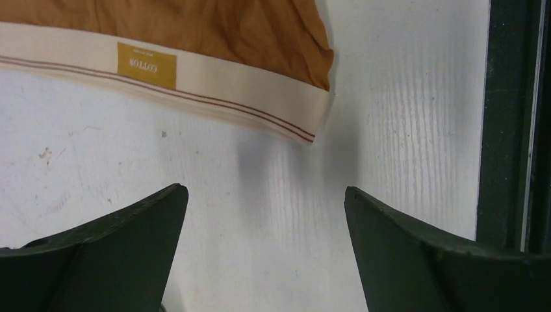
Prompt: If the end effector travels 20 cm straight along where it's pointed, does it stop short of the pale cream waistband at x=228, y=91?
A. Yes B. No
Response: B.

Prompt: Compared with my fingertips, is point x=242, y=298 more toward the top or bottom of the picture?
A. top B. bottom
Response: B.

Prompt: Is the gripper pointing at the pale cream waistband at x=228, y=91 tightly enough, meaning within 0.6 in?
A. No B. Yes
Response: A.

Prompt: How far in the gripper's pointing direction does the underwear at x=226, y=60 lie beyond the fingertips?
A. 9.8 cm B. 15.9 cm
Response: A.

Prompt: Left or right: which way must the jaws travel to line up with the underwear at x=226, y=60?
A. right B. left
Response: B.

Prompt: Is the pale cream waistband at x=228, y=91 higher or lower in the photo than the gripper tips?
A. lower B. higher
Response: B.

